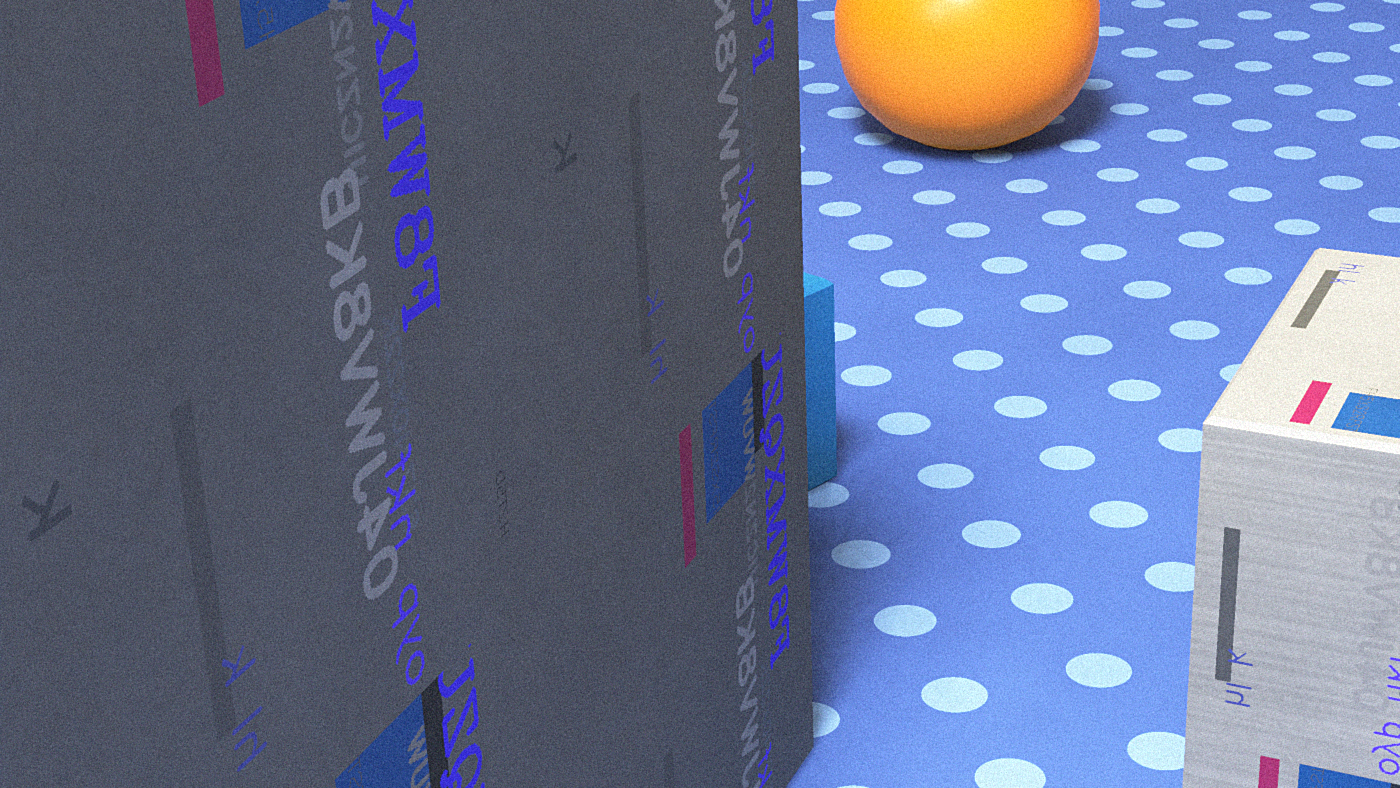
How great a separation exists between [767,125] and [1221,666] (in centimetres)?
9.0

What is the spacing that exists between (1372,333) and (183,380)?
0.17 meters

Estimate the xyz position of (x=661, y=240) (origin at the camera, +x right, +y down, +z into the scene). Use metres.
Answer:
(-0.005, -0.018, 0.275)

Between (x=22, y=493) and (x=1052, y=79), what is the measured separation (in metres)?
0.44

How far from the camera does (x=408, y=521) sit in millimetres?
228

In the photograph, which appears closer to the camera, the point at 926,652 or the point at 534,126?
the point at 534,126

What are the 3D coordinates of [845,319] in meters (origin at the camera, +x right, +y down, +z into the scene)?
(0.032, -0.016, 0.506)

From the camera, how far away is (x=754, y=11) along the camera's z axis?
0.29m

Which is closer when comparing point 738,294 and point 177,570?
point 177,570

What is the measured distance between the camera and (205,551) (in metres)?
0.20

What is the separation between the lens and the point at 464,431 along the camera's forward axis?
0.774ft

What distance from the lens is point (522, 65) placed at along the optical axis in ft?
0.78

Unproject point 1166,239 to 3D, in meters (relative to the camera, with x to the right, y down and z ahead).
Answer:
(0.109, -0.036, 0.543)

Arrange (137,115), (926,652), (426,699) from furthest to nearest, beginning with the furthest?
1. (926,652)
2. (426,699)
3. (137,115)

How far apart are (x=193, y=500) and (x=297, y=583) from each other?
0.77 inches

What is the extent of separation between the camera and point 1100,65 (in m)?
0.67

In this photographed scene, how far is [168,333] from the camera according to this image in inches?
7.37

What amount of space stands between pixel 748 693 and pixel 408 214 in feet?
0.41

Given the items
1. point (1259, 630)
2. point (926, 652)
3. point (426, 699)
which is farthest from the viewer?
point (926, 652)

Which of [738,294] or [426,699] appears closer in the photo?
[426,699]

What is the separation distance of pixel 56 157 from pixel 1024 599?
24.9cm

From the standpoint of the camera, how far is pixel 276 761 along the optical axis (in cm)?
21.1

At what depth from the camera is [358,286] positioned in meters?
0.21
